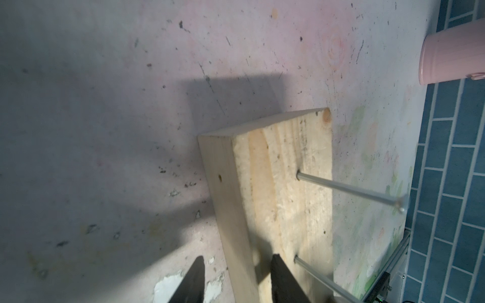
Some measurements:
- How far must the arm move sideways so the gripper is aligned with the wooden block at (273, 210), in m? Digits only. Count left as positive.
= -0.019
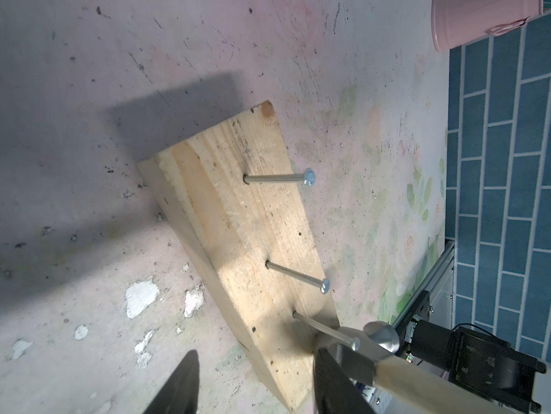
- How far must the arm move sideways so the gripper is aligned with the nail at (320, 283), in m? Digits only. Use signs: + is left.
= -0.032
